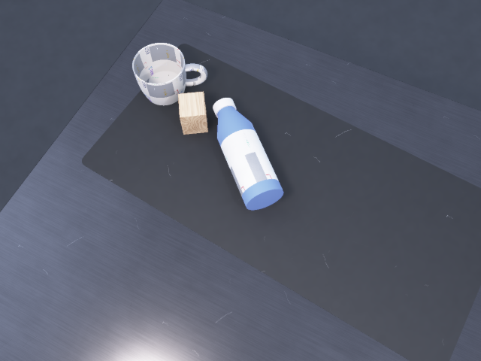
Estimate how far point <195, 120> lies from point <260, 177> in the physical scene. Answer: 13 centimeters
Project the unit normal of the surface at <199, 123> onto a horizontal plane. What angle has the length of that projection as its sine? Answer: 90°
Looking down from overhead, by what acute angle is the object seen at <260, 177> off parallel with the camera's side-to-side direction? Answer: 69°
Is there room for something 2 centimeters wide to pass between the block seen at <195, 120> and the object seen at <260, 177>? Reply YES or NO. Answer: NO
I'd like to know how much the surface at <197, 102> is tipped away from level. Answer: 0°
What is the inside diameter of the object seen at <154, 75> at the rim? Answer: 7 centimeters
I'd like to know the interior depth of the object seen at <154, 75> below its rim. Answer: 5 centimeters
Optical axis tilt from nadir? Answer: 26°
